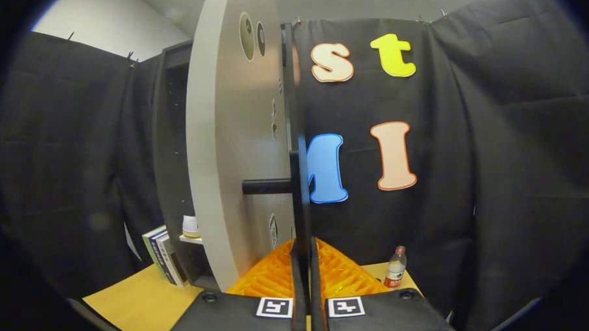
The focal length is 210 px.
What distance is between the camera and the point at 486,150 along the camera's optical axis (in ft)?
1.88

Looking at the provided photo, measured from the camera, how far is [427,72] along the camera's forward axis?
26.62 inches

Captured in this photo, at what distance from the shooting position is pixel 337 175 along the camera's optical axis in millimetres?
778

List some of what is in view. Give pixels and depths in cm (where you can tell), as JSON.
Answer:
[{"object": "wooden table", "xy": [139, 306]}, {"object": "small plastic bottle", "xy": [396, 267], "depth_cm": 52.4}, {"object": "short horizontal post", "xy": [266, 186]}, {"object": "shoe cabinet door", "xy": [230, 140]}, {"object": "small white cup", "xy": [190, 227], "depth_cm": 50.5}]

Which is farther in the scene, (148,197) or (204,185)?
(148,197)

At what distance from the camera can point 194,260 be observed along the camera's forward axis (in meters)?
0.56

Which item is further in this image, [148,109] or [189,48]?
[148,109]

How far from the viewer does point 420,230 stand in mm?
729

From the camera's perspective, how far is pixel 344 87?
75.4 cm

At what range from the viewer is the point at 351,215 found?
0.79 metres

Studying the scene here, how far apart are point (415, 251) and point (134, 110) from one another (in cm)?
162.3

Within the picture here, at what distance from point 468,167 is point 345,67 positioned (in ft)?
2.28

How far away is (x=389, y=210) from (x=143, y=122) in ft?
4.17

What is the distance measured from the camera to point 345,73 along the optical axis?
2.454ft

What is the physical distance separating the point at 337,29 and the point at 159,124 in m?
0.83

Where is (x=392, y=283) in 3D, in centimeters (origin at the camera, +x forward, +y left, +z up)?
(53.0, -30.3, -44.3)

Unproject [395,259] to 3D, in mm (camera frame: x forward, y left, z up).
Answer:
(531, -297, -331)

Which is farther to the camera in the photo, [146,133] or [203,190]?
[146,133]
